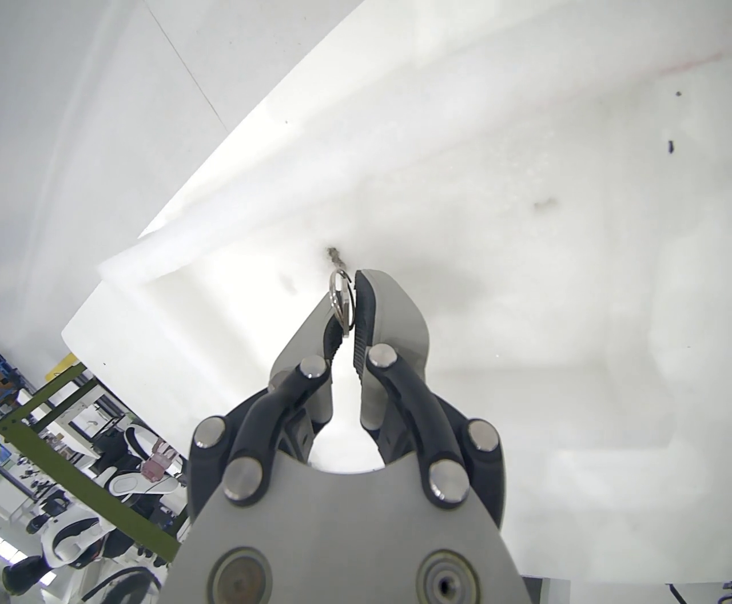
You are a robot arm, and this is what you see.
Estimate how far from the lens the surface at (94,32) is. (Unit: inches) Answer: 29.2 inches.
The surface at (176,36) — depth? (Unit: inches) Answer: 26.7 inches.
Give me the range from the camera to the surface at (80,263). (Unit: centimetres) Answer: 146.3 centimetres.
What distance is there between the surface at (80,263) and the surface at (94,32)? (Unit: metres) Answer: 1.212 metres.
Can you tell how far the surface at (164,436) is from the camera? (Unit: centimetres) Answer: 53.3 centimetres.
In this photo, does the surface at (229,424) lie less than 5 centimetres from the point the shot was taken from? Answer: No.
